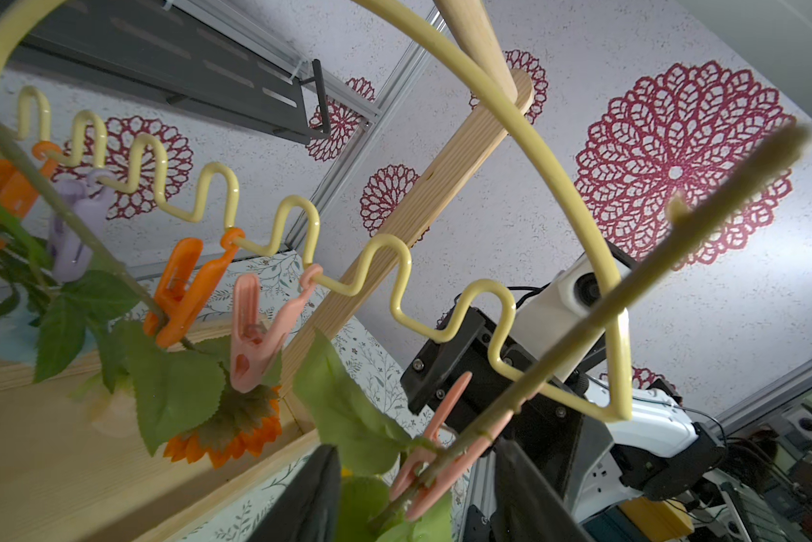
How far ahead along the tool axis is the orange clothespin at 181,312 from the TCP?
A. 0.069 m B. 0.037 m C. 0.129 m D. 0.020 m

A

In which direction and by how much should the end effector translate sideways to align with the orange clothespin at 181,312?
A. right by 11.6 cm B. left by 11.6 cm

B

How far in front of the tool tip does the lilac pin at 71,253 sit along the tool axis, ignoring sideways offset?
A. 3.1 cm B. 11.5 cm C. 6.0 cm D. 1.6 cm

B

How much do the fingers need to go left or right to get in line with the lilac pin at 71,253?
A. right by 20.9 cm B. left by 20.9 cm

B

